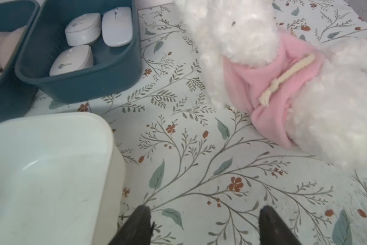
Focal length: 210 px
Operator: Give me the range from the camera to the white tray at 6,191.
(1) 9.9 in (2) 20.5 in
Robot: (1) 9.9 in
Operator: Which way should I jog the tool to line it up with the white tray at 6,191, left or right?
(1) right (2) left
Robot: (2) left
